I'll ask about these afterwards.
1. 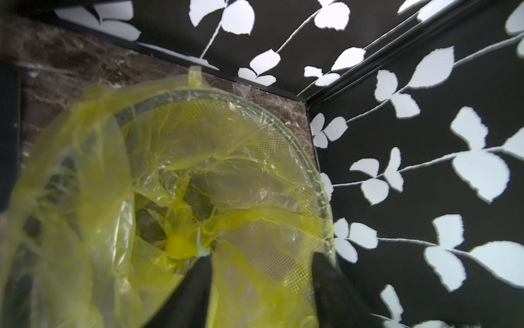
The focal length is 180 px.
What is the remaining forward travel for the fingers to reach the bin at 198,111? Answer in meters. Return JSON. {"result_m": 0.11}
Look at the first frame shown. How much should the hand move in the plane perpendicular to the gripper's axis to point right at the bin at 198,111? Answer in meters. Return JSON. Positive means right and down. {"right_m": -0.06, "down_m": -0.05}
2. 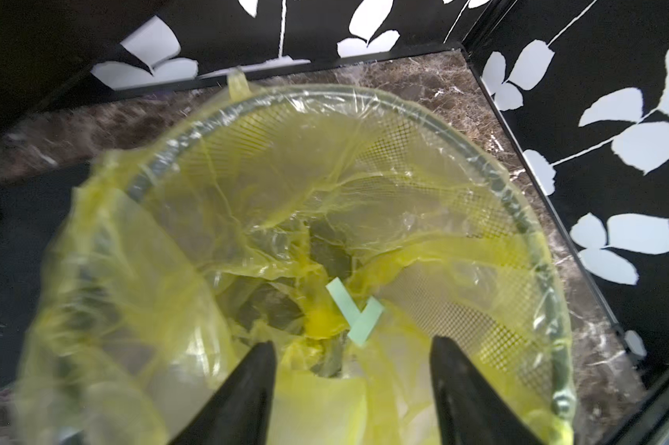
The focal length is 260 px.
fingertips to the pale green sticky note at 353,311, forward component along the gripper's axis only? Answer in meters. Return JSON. {"result_m": 0.17}
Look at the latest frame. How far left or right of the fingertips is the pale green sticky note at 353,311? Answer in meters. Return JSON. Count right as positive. {"right_m": 0.01}
